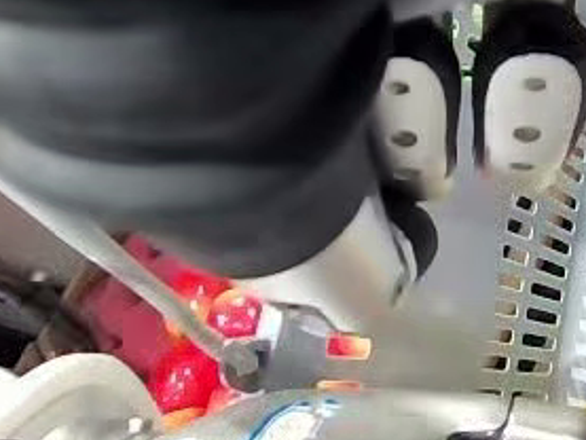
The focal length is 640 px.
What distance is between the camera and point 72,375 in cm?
20.5

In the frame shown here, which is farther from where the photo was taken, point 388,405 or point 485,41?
point 388,405

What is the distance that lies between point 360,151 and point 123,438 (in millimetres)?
125

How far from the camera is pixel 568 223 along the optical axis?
30.8 cm

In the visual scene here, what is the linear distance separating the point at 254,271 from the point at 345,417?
65mm

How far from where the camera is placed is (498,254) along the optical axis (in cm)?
28.7

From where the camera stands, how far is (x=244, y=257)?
8.4cm

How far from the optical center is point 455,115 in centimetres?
9.4

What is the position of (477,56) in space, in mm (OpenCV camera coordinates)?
(27, -24, 91)

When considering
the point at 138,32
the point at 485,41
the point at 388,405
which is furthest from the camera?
the point at 388,405

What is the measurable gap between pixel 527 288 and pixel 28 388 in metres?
0.201

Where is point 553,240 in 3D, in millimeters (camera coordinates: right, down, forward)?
(127, 10, 296)

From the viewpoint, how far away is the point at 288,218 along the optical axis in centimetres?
7.9

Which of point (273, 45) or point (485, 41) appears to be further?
point (485, 41)

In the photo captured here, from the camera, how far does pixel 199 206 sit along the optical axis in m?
0.074

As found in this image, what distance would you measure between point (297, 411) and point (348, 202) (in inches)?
3.09

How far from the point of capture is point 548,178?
0.103 m

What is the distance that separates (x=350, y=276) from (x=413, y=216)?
0.022 metres

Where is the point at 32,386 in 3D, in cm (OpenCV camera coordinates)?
(-7.2, 4.7, 19.9)

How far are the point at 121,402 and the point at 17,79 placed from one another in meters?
0.168

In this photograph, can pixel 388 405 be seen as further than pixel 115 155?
Yes

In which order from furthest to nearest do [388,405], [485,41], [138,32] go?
[388,405]
[485,41]
[138,32]

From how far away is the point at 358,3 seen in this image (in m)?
0.063
